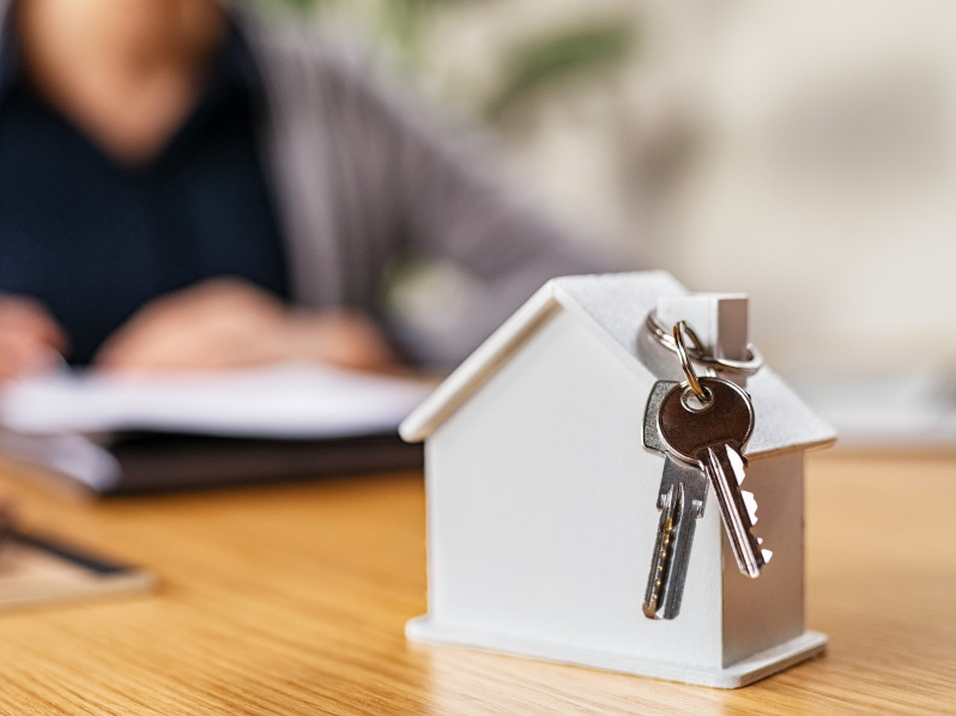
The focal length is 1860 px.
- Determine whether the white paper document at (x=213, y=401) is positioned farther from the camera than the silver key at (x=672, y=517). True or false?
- true
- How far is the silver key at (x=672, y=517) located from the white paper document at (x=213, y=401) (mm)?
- ~512 millimeters
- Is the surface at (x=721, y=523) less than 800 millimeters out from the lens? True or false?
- true
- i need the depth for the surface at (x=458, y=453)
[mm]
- ~546 millimeters
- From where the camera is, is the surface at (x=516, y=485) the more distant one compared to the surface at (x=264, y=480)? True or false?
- false
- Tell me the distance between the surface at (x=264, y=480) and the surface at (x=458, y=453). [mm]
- ~363 millimeters
